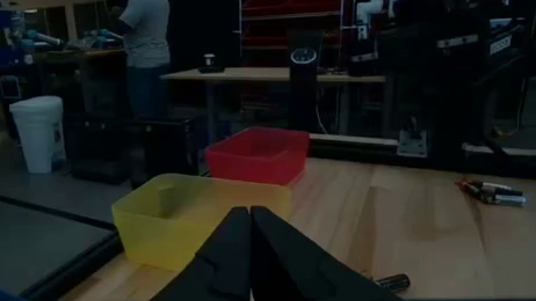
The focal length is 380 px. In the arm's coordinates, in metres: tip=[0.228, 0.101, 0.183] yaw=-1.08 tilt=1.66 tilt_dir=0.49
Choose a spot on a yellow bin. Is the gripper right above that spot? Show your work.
Yellow bin: pixel (168, 230)
Spot straight below the gripper: below the picture
Offset right in the picture ≈ -0.065 m
Offset up in the picture ≈ 0.259 m
Picture right, in the arm's axes = (cos(yaw), sin(yaw)) = (cos(-1.08), sin(-1.08)) = (0.471, -0.882)
Picture up, in the arm's axes = (-sin(yaw), cos(yaw)) = (0.882, 0.471)
Move = offset right × picture right + offset up × picture up = -0.065 × (0.471, -0.882) + 0.259 × (0.882, 0.471) = (0.198, 0.179) m
Goal = tip + move = (0.228, 0.101) + (0.198, 0.179) = (0.426, 0.280) m
Distance to move = √(0.198² + 0.179²) = 0.267 m
Lined up (within 0.02 m)? 0.267 ≥ 0.02, so no
